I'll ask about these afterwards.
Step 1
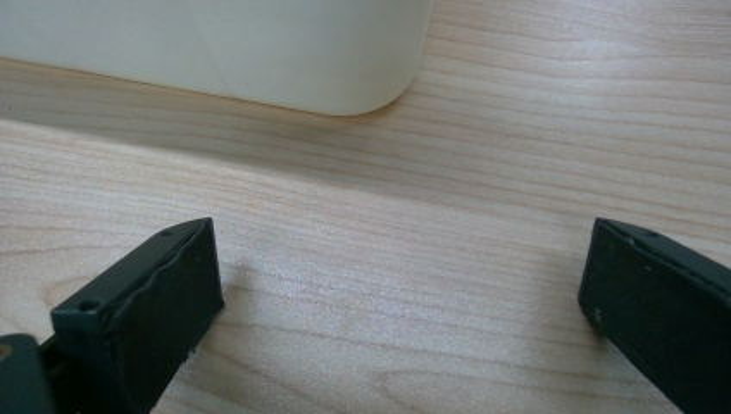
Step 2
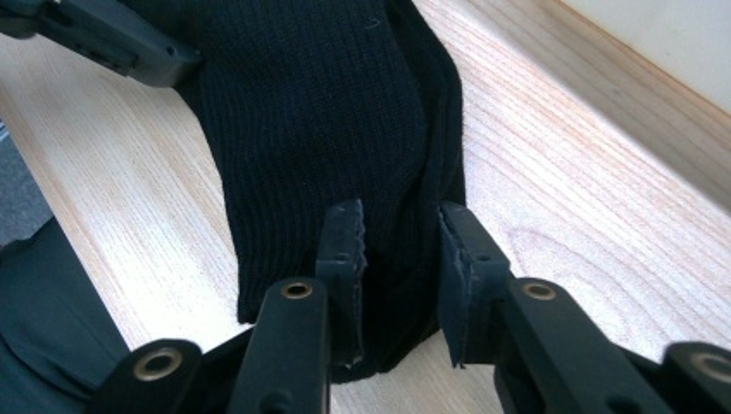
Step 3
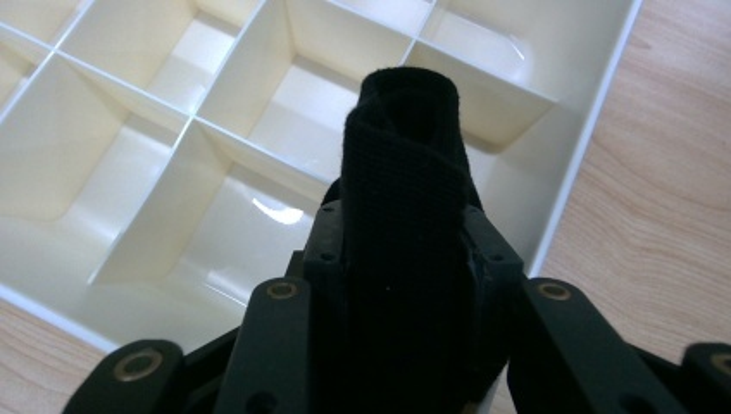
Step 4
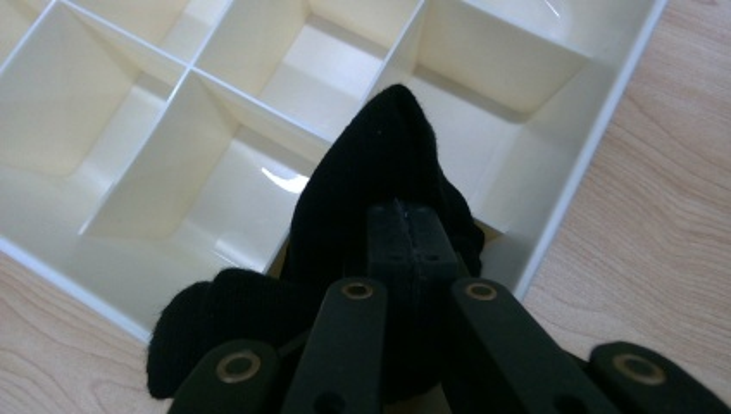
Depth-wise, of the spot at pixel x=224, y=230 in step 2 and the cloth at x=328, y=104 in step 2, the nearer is the cloth at x=328, y=104 in step 2.
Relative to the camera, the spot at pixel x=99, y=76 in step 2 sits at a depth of 17.0 cm.
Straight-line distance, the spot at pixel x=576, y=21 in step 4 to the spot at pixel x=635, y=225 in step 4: 9.2 cm.
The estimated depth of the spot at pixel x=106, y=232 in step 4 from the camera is 12.2 cm.
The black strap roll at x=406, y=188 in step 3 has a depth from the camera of 6.9 cm.
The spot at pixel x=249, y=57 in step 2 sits 10.7 cm from the camera.
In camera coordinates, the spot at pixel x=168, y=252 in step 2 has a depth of 14.4 cm.
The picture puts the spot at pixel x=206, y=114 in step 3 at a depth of 13.6 cm.
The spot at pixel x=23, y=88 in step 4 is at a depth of 13.3 cm.
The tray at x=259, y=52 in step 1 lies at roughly 9.1 cm from the camera.
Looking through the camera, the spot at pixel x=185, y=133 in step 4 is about 13.6 cm away.
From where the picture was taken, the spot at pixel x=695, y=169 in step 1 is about 11.3 cm away.
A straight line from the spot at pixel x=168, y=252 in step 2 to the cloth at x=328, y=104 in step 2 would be 9.1 cm long.
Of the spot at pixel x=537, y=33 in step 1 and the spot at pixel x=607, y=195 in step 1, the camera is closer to the spot at pixel x=607, y=195 in step 1.
